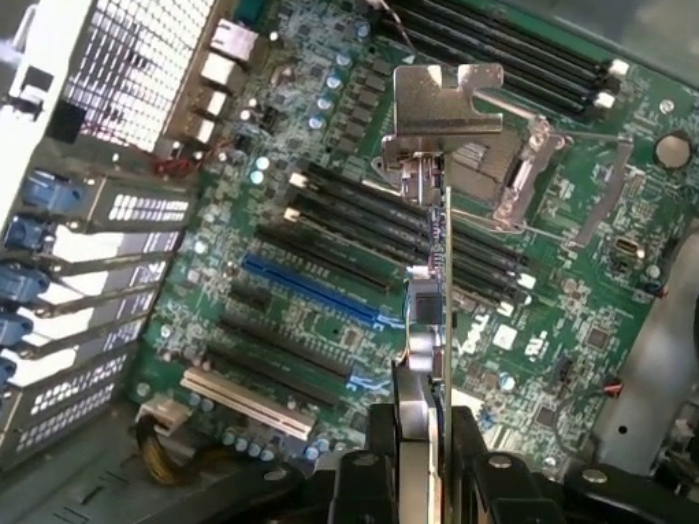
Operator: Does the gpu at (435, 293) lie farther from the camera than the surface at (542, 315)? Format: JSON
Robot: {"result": false}
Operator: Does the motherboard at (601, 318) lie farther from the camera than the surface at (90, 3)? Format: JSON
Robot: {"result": true}
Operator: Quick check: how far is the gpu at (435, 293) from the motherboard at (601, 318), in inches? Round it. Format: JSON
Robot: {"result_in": 9}
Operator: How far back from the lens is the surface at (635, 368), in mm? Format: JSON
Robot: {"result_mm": 335}
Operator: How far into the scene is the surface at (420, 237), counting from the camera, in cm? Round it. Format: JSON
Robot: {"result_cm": 33}
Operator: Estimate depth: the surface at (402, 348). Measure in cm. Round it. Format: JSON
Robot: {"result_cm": 34}
